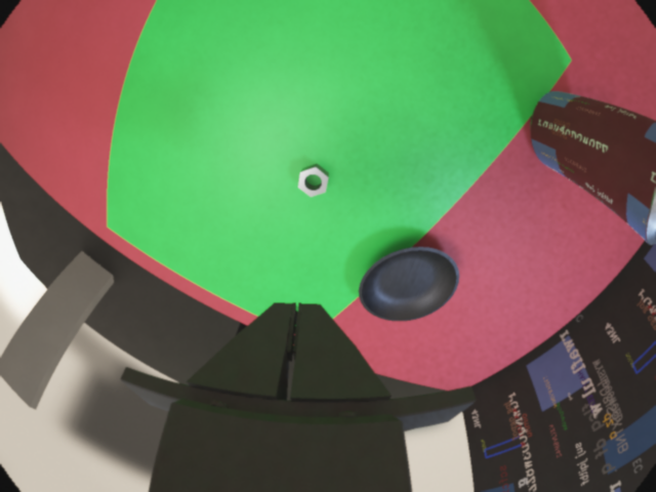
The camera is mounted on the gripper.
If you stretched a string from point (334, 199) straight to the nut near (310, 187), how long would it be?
About 0.022 m apart.

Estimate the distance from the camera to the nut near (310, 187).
The nut near (310, 187) sits about 0.170 m away.

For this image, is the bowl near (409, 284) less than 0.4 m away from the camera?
yes

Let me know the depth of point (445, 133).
Looks like 0.144 m.

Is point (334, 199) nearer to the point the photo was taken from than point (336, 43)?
no

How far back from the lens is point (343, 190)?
Estimated at 0.175 m.

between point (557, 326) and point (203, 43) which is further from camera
Point (557, 326) is more distant.

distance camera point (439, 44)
Roughly 0.108 m from the viewpoint.

